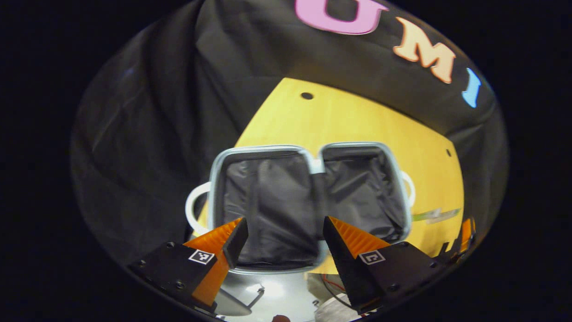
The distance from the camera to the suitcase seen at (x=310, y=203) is 0.303 m.
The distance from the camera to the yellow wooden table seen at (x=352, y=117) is 0.519 m.
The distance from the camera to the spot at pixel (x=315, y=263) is 0.222 m.
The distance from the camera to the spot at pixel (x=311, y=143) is 0.446 m.
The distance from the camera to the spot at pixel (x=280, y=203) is 0.307 m.
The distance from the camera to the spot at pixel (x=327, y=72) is 0.500 m.
